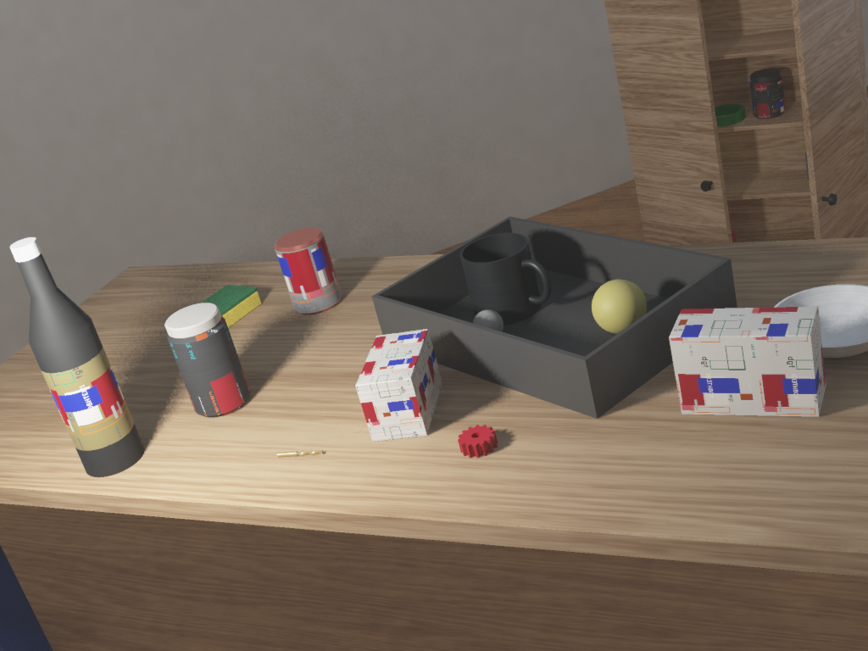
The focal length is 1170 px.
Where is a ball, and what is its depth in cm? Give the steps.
Location: (618, 305)
Opposite edges: (595, 319), (639, 288)
Size in the image = √((639 - 595)² + (319 - 288)²) = 54 px
Real size ≈ 6.5 cm
Depth = focal length × real size / size in the image = 1170 × 6.5 / 54 = 140.8 cm
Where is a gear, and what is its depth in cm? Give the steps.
Location: (477, 441)
Opposite edges: (460, 445), (496, 436)
Size in the image = √((496 - 460)² + (445 - 436)²) = 37 px
Real size ≈ 4.1 cm
Depth = focal length × real size / size in the image = 1170 × 4.1 / 37 = 129.6 cm
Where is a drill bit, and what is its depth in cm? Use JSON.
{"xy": [297, 453], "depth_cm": 136.6}
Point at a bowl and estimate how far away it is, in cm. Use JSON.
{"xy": [837, 316], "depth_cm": 134.7}
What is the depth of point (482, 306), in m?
1.533
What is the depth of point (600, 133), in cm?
417.9
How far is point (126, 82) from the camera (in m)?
3.568
